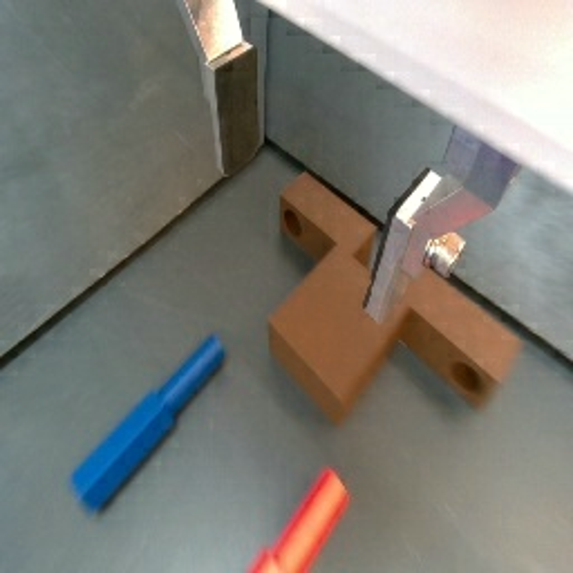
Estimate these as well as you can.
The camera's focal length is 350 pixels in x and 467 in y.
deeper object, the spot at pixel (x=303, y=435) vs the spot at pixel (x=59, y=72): the spot at pixel (x=59, y=72)
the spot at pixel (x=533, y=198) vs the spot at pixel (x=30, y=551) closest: the spot at pixel (x=30, y=551)
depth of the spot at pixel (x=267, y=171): 340 millimeters
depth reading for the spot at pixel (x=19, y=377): 238 millimeters
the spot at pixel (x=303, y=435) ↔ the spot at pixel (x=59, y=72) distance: 259 millimeters
